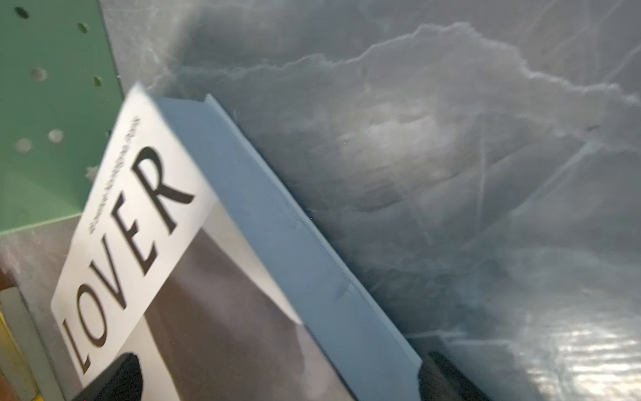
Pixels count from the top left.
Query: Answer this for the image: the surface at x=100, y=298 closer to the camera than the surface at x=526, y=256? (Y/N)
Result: N
